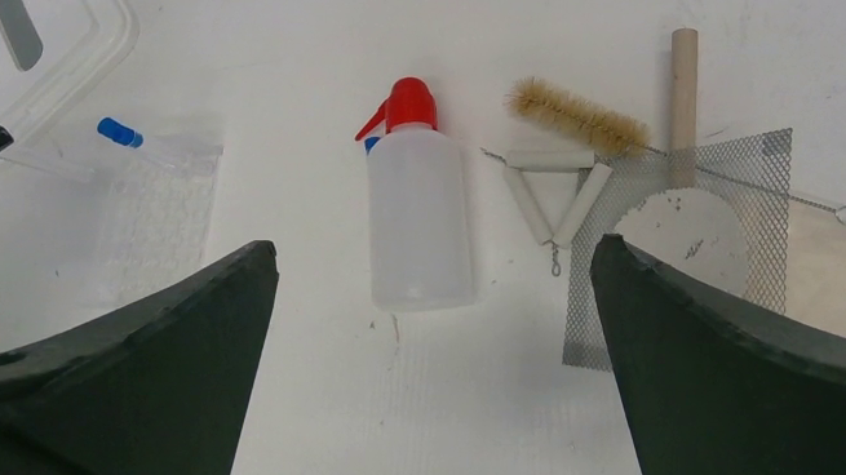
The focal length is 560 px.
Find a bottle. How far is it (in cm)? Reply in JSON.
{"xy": [420, 265], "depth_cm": 31.5}
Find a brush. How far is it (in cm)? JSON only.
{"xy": [614, 133], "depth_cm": 33.5}
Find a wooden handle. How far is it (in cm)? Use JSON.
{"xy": [682, 41], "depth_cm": 32.0}
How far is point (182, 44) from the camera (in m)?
0.51
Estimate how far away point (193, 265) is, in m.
0.43
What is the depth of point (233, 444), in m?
0.12
